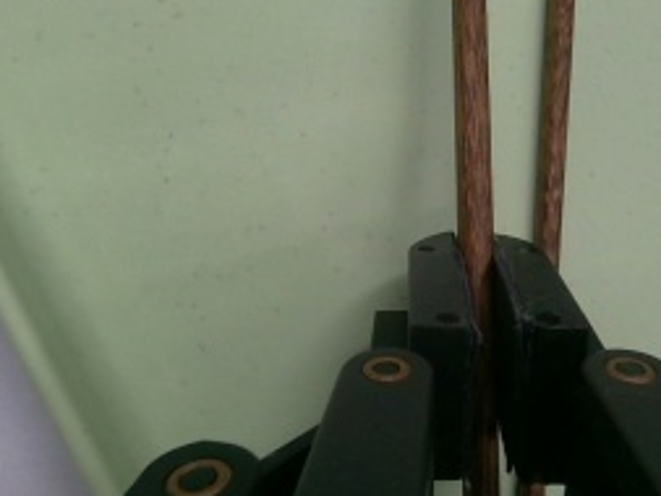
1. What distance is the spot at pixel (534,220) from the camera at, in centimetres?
Roughly 11.8cm.
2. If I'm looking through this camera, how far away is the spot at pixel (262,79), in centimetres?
Roughly 10.8cm.
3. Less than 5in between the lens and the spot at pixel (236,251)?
Yep.
